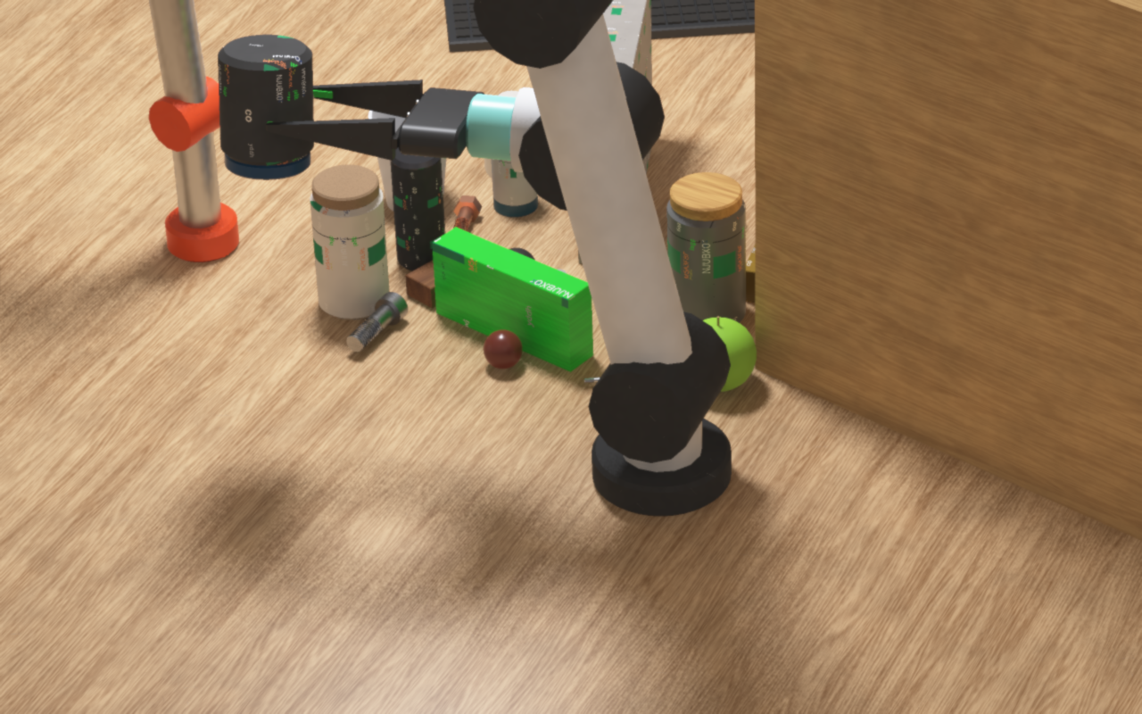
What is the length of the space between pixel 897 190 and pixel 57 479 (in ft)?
2.836

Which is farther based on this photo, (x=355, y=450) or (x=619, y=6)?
(x=619, y=6)

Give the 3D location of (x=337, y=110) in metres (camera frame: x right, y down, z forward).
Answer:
(-0.265, -0.280, 4.104)

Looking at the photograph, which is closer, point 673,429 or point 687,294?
point 673,429

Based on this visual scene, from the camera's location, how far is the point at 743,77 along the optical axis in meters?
4.138

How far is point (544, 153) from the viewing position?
3.345 meters

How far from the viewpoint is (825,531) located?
3430mm

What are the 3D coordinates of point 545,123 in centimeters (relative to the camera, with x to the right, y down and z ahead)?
(-2.3, -21.3, 329.5)

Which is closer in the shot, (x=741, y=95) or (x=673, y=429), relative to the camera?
(x=673, y=429)

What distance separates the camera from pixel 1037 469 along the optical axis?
345.3 cm

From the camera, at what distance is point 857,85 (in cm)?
337.7

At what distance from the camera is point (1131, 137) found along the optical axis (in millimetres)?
3184

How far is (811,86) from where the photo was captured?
341.8 centimetres

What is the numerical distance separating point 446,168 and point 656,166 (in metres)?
0.231

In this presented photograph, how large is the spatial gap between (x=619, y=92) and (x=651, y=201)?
0.392 ft

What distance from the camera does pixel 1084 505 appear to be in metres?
3.433

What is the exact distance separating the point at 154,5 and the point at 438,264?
39.2cm

